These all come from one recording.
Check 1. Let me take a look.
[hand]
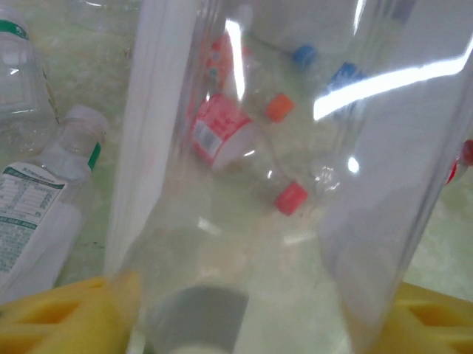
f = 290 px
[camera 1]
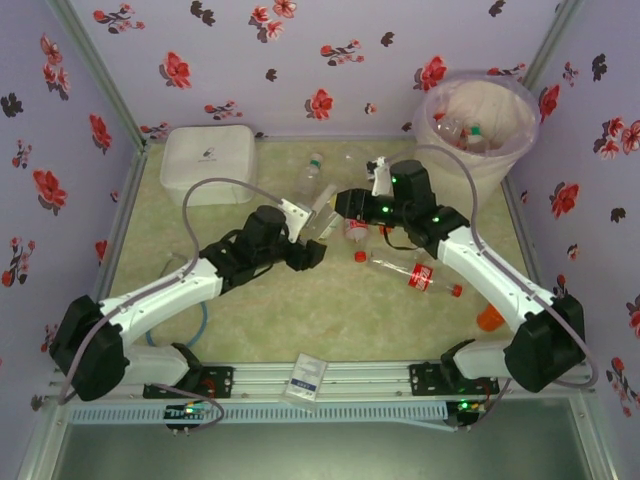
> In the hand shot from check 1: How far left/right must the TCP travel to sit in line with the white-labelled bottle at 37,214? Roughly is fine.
135 millimeters left
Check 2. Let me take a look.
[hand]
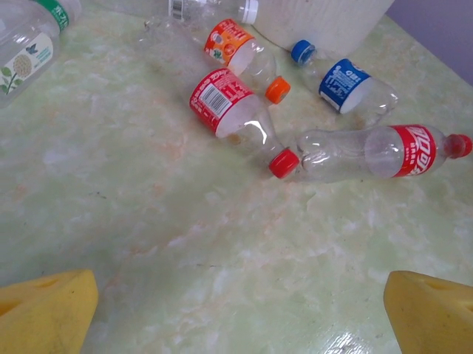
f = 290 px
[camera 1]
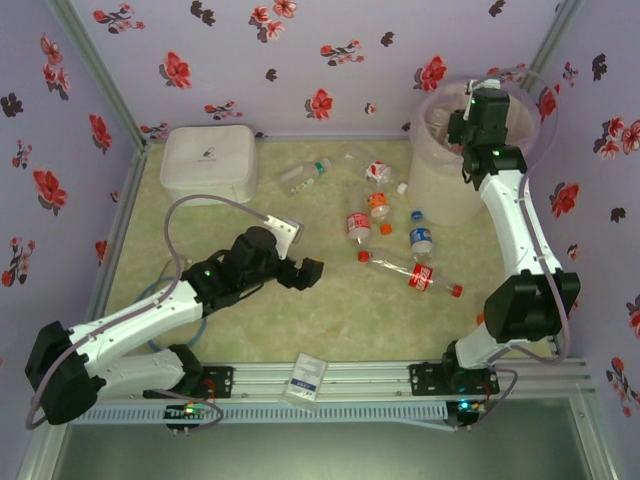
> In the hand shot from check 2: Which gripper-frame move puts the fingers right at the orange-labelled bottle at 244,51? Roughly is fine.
2 millimeters right; 35 millimeters up; 303 millimeters forward
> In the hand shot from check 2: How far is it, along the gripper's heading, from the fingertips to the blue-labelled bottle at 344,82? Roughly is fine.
308 millimeters
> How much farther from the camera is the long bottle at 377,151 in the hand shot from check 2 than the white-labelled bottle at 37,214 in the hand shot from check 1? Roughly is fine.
118 millimeters
